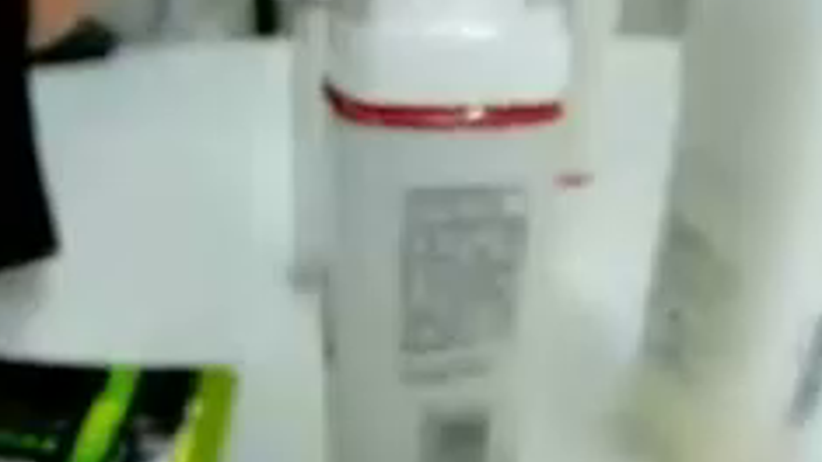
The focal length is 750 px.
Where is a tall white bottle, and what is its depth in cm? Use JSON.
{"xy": [449, 19], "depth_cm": 8.4}
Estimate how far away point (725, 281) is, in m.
0.131
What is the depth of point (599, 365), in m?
0.185
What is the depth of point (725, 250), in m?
0.130
